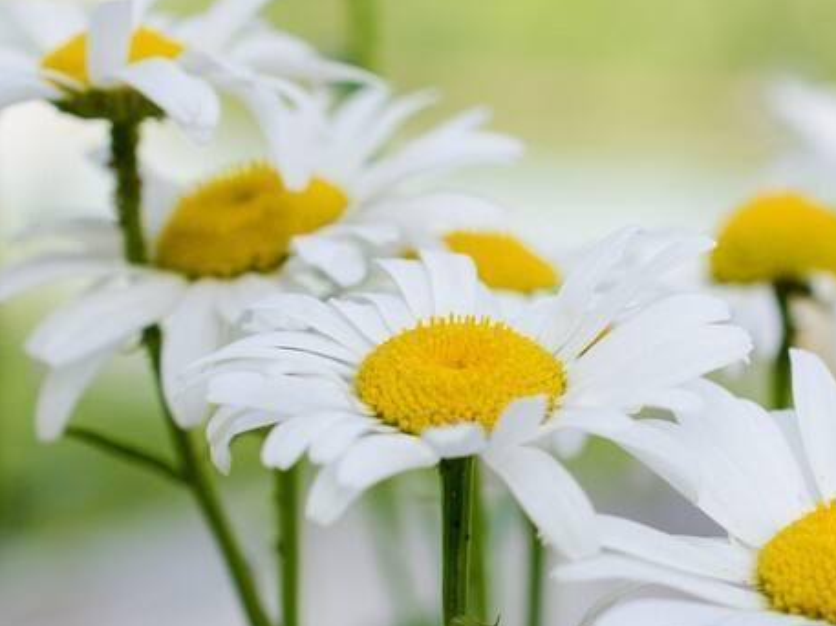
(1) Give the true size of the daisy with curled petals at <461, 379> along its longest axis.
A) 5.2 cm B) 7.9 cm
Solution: A
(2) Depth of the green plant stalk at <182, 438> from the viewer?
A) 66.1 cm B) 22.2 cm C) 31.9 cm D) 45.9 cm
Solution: C
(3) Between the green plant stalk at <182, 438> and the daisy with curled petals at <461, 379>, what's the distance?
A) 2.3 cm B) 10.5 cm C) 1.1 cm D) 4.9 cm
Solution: D
